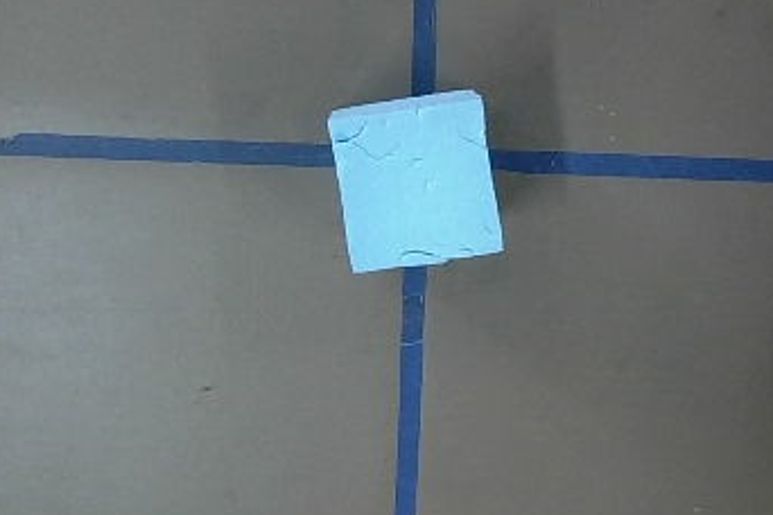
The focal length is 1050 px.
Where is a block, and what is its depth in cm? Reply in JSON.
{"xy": [412, 156], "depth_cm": 39.9}
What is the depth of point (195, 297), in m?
0.47
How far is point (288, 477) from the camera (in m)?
0.49
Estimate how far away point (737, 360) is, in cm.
48.2
